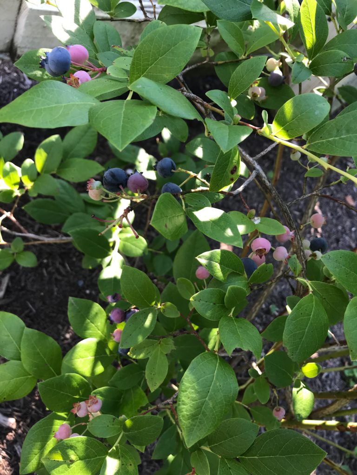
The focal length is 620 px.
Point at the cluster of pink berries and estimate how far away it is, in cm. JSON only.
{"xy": [80, 413], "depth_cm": 40.7}
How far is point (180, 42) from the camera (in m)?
0.30
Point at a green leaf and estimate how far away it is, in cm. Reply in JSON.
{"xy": [204, 396], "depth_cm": 33.3}
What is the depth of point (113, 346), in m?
0.45
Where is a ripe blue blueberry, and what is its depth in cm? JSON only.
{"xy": [56, 61], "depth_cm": 34.1}
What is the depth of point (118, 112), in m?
0.28
